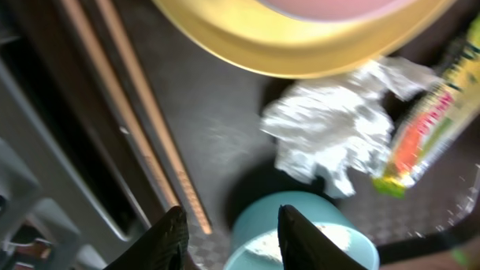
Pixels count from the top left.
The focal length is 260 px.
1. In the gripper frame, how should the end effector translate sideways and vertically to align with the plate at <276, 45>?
right 0.03 m and up 0.05 m
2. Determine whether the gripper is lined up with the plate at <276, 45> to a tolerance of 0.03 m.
no
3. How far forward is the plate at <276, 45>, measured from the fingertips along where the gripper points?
about 0.09 m
